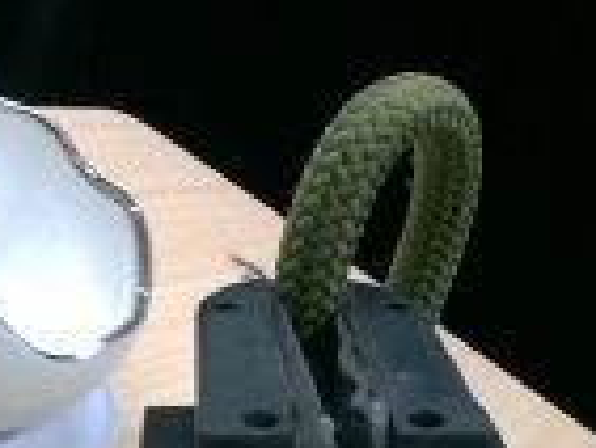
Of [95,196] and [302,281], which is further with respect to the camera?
[95,196]

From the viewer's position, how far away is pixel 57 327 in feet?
1.118

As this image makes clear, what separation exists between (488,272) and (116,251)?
0.998 meters

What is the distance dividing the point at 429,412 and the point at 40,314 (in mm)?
285

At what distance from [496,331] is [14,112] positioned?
3.427 ft

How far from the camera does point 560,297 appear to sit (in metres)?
1.244

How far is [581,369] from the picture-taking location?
1.249 m

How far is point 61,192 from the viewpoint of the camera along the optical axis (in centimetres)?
34.9

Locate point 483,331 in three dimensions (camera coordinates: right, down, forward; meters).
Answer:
(0.257, 0.152, 1.299)

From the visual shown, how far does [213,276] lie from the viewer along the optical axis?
1.713 ft

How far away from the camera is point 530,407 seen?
1.789 ft

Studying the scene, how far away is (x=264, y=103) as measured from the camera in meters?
1.378

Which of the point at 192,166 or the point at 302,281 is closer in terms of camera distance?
the point at 302,281

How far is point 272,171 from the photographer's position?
139.3cm

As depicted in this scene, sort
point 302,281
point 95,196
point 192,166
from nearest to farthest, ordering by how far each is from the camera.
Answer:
point 302,281
point 95,196
point 192,166

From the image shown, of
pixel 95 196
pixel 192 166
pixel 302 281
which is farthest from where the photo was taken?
pixel 192 166

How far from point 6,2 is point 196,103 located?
1.078 feet

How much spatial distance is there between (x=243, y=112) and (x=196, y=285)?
91.3cm

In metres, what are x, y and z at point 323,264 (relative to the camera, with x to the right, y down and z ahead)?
(0.003, 0.005, 0.115)

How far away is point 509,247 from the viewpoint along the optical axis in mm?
1264

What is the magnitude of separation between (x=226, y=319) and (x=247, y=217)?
0.518 metres

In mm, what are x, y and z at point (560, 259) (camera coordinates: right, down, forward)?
(342, 49, 1236)
